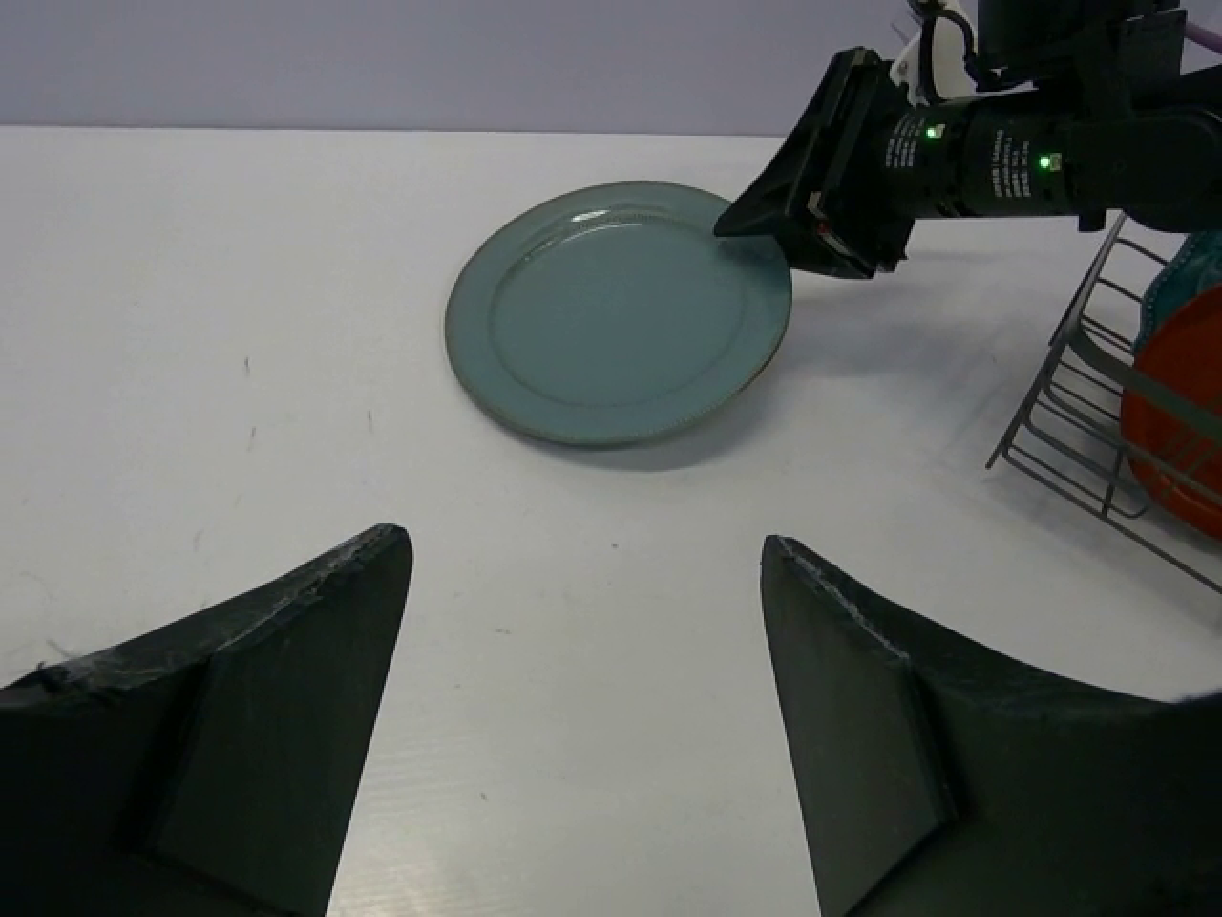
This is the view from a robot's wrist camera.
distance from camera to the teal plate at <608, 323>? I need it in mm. It's roughly 493 millimeters from the lens.
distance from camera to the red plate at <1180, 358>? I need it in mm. It's roughly 439 millimeters from the lens.
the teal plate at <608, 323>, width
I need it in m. It measures about 0.215 meters.
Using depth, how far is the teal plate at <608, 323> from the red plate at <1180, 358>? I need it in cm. Somewhere around 34.5 centimeters.
